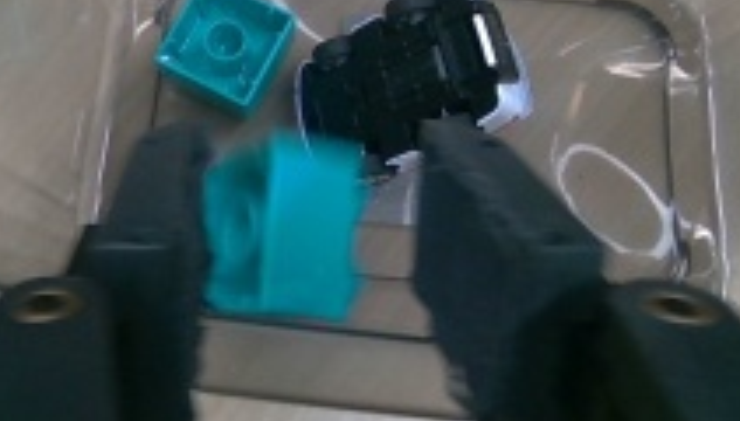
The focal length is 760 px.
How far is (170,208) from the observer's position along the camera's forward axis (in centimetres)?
8.2

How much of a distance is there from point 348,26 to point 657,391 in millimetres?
205

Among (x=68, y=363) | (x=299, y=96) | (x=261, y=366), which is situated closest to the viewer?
(x=68, y=363)

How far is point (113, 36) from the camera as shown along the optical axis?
0.239 meters

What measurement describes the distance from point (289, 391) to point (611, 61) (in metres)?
0.199

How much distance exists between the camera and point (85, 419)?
2.23 inches

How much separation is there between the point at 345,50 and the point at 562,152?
84 millimetres

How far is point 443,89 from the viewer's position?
7.95 inches

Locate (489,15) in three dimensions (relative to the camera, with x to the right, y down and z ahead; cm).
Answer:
(3.0, -5.0, 20.0)

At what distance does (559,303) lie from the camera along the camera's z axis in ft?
0.259

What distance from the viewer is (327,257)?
0.103m

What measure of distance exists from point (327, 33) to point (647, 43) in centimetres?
10.8

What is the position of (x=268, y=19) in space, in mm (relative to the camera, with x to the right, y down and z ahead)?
(-31, -58, 226)

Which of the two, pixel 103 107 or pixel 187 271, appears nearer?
pixel 187 271

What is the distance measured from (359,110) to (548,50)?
0.276 ft

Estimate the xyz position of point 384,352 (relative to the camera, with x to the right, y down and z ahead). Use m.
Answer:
(0.001, 0.019, 0.107)

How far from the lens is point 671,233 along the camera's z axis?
256 mm

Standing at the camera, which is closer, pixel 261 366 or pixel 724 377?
pixel 724 377

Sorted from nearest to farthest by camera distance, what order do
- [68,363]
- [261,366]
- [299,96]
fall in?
[68,363] < [261,366] < [299,96]

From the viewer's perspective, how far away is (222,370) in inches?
4.08

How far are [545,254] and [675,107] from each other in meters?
0.209

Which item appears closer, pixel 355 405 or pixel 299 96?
pixel 355 405

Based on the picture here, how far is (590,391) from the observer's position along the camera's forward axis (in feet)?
0.266
